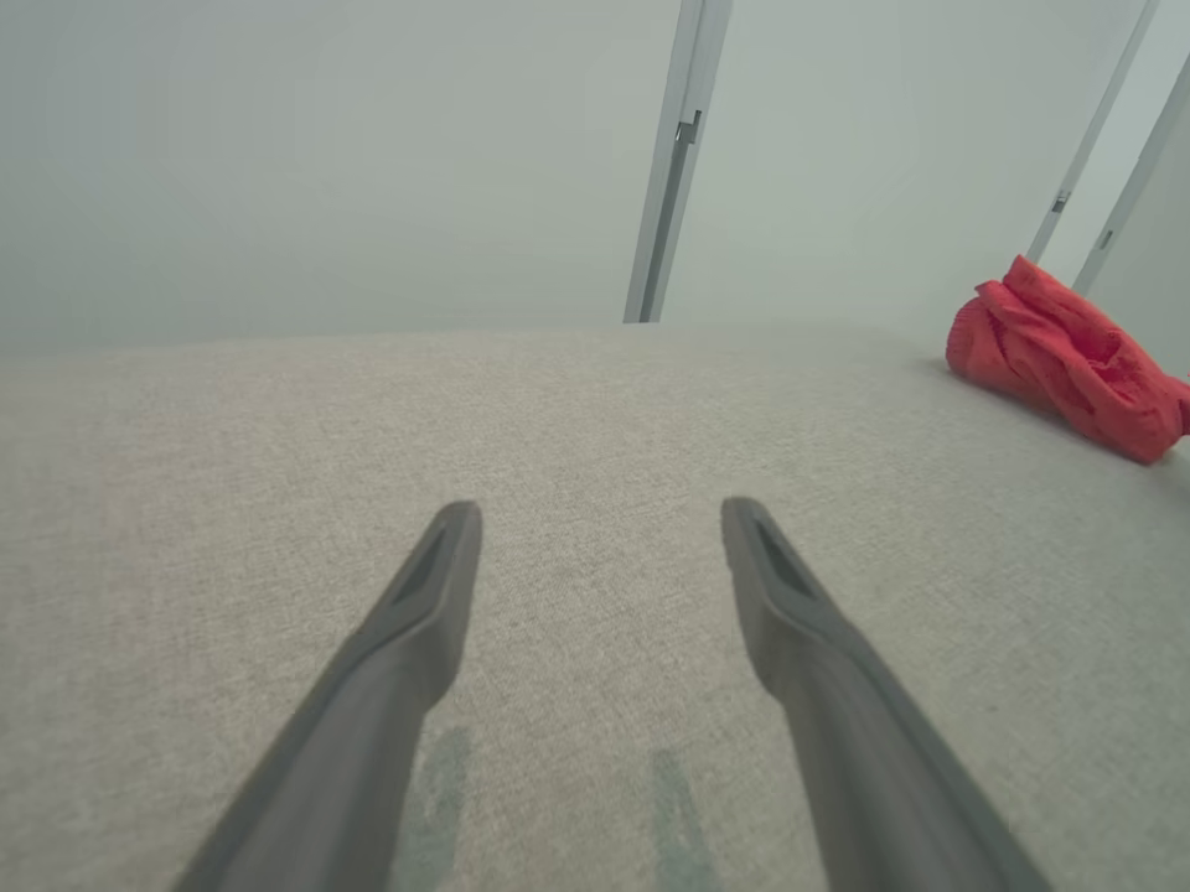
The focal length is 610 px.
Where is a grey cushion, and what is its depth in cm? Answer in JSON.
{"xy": [124, 522], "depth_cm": 16.3}
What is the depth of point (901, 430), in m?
0.315
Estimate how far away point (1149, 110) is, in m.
1.062
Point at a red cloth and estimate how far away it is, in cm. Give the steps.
Location: (1039, 348)
Opposite edges: (971, 301), (1172, 442)
Apparent span = √((1172 − 971)² + (442 − 301)²) = 246 px
Actual span ≈ 14.5 cm
Distance from the camera = focal length × actual span ÷ apparent span = 610 × 14.5 ÷ 246 = 36.0 cm
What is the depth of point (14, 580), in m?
0.141
